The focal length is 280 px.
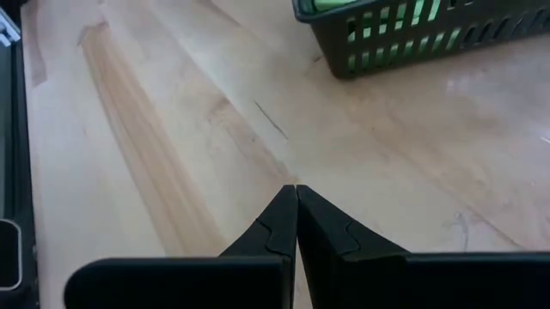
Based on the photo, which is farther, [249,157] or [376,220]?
[249,157]

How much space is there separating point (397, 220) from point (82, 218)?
0.17m

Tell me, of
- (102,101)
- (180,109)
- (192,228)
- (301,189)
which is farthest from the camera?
(102,101)

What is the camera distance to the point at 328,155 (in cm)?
13.9

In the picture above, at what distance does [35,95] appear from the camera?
0.823 feet

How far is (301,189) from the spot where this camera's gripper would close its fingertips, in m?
0.009

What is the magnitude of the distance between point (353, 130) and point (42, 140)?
22.8 cm

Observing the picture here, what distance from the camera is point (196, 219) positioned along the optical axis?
0.463 ft

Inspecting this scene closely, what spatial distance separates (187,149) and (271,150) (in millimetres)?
52

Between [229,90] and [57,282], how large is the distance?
0.14 m

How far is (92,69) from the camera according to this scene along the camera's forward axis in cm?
24.8

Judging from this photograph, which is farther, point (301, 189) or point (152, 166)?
point (152, 166)

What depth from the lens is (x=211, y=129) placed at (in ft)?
0.56

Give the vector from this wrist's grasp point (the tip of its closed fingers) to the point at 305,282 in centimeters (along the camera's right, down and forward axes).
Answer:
(0.2, 3.3, 0.3)

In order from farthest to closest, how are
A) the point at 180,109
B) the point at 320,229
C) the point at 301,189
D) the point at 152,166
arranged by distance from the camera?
the point at 180,109 → the point at 152,166 → the point at 301,189 → the point at 320,229

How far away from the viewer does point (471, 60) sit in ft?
0.47

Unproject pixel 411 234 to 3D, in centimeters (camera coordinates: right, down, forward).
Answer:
(5.4, 3.2, 11.1)

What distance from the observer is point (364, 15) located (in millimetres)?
115

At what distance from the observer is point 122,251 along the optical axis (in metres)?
0.14

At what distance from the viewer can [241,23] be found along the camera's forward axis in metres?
0.22

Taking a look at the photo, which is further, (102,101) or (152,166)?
(102,101)

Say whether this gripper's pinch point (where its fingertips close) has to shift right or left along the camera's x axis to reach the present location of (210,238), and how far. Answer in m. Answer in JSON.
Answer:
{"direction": "left", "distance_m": 0.041}

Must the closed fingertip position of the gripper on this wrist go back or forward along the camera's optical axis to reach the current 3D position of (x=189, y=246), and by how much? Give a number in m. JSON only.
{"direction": "forward", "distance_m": 0.025}

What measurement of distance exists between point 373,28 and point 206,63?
12.4 centimetres

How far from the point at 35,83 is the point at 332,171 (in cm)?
29.3

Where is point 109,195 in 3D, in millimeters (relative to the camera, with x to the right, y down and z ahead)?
(-97, 24, 165)

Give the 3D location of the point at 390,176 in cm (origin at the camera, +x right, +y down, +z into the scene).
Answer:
(5.2, 1.0, 12.5)
